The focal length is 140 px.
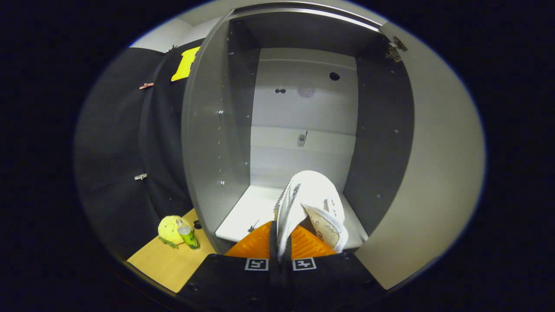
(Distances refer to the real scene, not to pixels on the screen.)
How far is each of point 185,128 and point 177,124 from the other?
1.882ft

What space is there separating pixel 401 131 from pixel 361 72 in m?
0.30

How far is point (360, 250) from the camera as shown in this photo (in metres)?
0.24

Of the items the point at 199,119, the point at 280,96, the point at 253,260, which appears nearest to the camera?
the point at 253,260

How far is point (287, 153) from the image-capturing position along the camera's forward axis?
18.08 inches

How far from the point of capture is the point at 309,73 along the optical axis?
371mm

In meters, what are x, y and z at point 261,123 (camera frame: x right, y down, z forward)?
(-0.064, -0.141, 0.436)

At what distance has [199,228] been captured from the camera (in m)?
0.55

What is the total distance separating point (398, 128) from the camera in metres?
0.20

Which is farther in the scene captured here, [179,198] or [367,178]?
[179,198]

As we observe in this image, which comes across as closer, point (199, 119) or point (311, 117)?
point (199, 119)

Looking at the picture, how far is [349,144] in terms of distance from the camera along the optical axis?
426mm

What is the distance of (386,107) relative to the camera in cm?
23.1

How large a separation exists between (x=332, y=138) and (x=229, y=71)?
363mm

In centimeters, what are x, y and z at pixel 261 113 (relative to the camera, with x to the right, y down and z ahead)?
(-6.3, -17.5, 42.6)

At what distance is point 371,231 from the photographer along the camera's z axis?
9.20 inches

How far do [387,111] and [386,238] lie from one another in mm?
303
